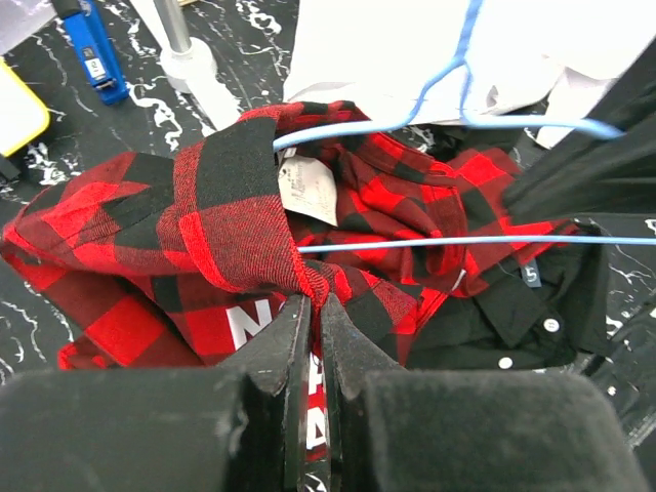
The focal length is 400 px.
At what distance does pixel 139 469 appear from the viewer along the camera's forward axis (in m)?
0.029

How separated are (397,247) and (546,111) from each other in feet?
0.948

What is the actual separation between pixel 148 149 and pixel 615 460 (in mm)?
492

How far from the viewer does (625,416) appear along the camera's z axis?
38.5 centimetres

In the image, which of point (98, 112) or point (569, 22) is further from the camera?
point (98, 112)

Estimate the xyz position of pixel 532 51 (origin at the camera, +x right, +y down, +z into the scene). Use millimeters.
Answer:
(222, -206, 415)

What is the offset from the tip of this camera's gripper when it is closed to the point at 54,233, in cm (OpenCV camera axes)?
(-12.3, -2.6, 3.8)

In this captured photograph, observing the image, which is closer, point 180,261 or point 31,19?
point 180,261

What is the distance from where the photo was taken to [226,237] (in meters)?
0.137

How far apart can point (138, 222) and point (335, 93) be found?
13.16 inches

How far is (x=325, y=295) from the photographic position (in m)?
0.135

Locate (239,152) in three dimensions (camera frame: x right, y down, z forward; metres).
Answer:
(-0.029, -0.034, 0.142)

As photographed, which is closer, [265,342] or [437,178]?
[265,342]

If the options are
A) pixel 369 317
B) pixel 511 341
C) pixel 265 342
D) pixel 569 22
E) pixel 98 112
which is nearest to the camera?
pixel 265 342

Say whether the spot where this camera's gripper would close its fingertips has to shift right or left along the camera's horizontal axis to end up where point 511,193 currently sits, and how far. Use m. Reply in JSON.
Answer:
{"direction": "right", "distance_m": 0.085}

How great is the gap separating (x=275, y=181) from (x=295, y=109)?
0.220 ft

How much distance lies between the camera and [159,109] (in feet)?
1.519

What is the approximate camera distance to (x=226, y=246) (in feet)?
0.452

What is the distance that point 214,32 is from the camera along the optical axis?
0.485 m

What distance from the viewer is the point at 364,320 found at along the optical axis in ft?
0.612

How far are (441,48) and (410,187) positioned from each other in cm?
21.3

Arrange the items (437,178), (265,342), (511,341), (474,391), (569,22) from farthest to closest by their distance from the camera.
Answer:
(569,22), (511,341), (437,178), (265,342), (474,391)

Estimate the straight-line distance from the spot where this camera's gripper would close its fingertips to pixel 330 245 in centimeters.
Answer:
14.2

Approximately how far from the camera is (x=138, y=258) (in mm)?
171

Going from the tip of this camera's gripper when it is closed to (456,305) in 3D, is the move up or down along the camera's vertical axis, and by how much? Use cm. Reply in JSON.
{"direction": "down", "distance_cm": 3.3}

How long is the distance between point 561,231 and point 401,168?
158mm

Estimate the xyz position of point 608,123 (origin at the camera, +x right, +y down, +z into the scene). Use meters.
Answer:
(0.106, -0.046, 0.146)
